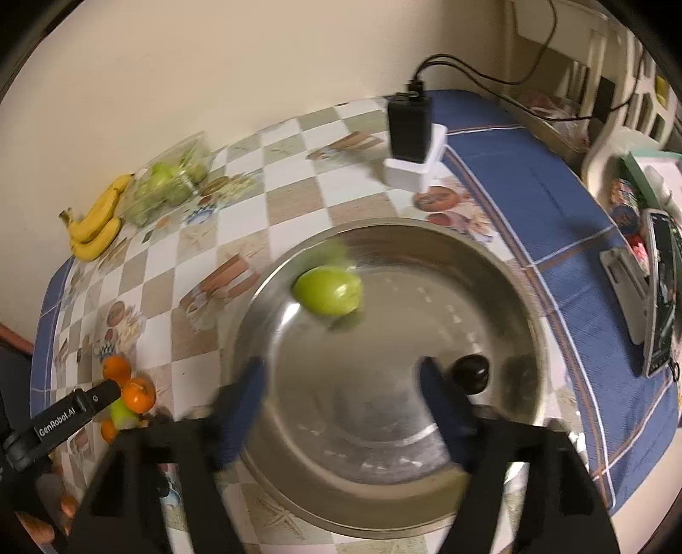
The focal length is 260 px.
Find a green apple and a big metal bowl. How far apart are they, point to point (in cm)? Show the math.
Green apple: at (328, 290), depth: about 18.9 cm
Big metal bowl: at (383, 355), depth: about 19.2 cm
Gap across the image: about 6.4 cm
Depth gap = 19.2 - 18.9 = 0.3 cm
Distance = sqrt(gap across the image^2 + depth gap^2) = sqrt(6.4^2 + 0.3^2) = 6.4 cm
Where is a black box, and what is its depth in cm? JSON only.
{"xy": [409, 128], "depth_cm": 19.9}
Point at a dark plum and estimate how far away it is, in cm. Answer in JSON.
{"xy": [471, 373], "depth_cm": 15.2}
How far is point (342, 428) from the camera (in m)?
0.173
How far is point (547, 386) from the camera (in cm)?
12.5
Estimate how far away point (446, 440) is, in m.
0.072
